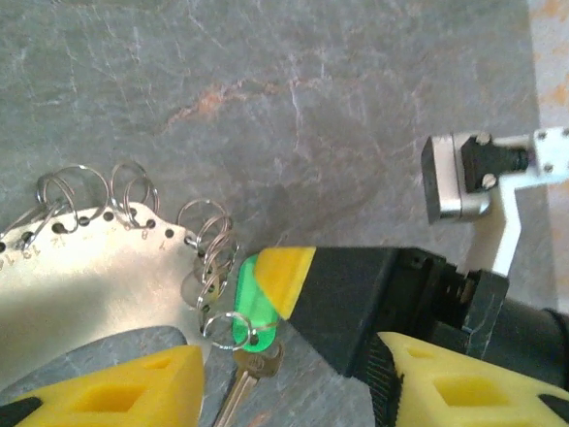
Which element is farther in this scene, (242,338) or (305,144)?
(305,144)

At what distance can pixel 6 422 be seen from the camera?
0.06 m

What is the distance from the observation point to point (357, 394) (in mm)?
252

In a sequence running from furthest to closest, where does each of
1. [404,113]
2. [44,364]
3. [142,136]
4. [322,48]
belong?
1. [404,113]
2. [322,48]
3. [142,136]
4. [44,364]

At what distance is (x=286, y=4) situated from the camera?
0.24 metres

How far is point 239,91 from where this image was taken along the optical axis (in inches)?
8.28

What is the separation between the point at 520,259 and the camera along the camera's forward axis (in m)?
0.47

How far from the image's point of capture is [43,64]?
149 millimetres

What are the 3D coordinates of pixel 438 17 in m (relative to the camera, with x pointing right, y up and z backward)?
(0.154, 0.195, -0.377)

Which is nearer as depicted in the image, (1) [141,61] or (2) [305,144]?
(1) [141,61]

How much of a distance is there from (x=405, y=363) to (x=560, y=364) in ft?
0.36

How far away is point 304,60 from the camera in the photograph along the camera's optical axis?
247mm

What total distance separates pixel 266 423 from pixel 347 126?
7.60 inches

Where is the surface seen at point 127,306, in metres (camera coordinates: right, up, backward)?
(-0.067, -0.039, -0.161)

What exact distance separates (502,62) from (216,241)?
47.5cm

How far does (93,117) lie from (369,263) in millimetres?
133

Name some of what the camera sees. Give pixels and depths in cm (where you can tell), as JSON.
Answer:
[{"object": "keyring", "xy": [83, 270]}, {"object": "key", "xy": [256, 364], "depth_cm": 20.0}]

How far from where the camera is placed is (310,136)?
244 mm
